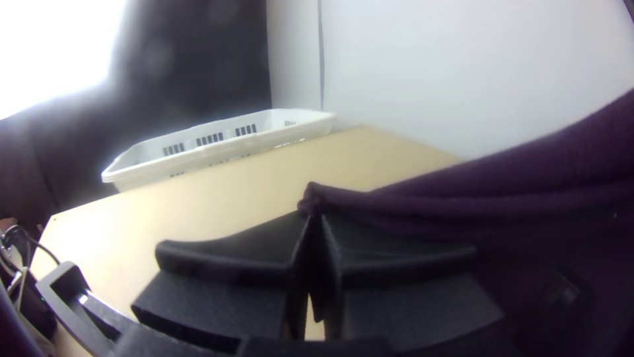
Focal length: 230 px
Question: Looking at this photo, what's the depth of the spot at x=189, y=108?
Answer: Maybe 1.099 m.

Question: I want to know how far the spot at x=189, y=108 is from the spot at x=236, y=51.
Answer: Around 0.426 m, point to point.

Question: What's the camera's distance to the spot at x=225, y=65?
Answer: It's about 1.153 m away.

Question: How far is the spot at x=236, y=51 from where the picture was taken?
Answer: 1.165 m.

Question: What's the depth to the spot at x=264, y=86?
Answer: Around 1.346 m.

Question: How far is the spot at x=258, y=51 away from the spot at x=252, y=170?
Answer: About 1.115 m, straight-line.

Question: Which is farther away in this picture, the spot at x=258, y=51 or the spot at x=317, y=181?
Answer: The spot at x=258, y=51 lies farther out.

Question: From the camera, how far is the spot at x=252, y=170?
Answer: Close to 0.360 m.

